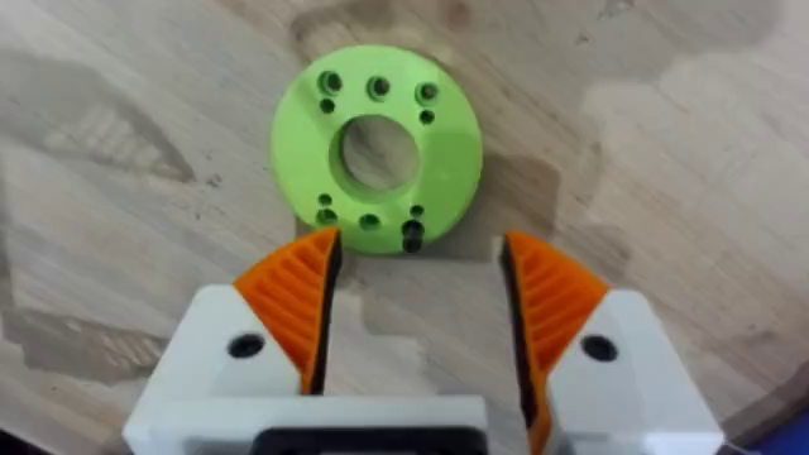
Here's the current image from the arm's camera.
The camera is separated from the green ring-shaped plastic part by 183 millimetres.
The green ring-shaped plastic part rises 20 millimetres from the table.
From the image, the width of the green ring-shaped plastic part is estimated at 88 millimetres.
